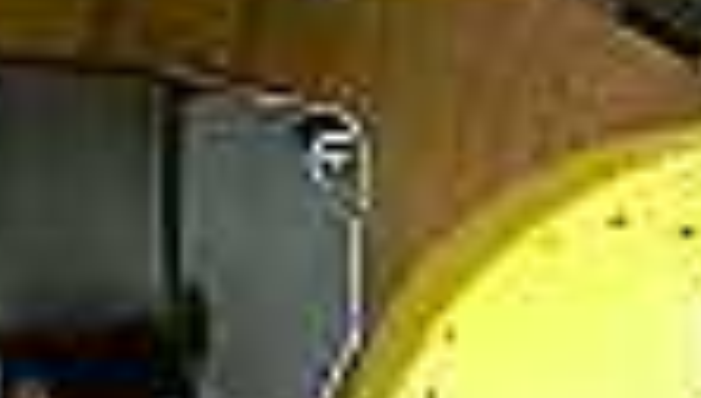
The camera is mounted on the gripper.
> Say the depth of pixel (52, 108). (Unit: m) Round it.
~0.76 metres
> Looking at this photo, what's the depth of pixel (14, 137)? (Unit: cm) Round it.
~73 centimetres
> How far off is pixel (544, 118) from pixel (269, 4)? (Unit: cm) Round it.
~63 centimetres
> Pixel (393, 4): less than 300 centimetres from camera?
yes
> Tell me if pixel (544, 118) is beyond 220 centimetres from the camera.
no
